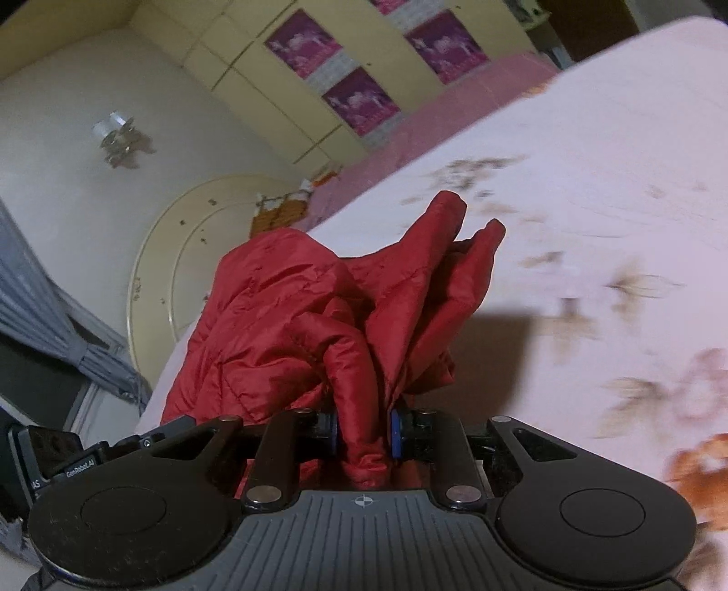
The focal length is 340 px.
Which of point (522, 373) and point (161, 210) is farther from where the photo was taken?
point (161, 210)

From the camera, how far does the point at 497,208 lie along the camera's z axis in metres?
0.321

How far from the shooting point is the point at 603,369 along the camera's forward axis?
0.157 meters

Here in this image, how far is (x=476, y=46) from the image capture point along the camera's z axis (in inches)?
67.72

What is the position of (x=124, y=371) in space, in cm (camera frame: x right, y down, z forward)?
(-99.3, 23.6, 115.0)

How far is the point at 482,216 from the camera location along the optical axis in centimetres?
33.1

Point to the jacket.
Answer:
(272,318)

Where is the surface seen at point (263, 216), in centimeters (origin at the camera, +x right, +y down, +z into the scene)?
(-64.6, -63.2, 207.1)

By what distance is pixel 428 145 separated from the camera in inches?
52.65

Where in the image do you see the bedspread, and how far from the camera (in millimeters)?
(591, 181), 238 millimeters

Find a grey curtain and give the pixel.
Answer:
(36,309)

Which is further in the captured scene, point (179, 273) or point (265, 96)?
point (265, 96)

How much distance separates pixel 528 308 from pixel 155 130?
93.48 inches

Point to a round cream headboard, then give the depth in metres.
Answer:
(181, 254), 1.590 metres

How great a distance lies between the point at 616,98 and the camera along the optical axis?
10.21 inches

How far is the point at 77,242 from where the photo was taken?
1174mm

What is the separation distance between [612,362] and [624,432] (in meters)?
0.043

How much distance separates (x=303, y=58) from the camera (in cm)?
195.0

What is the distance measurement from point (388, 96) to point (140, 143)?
5.718 ft

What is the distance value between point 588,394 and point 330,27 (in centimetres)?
261.0

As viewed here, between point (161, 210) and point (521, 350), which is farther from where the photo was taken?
point (161, 210)
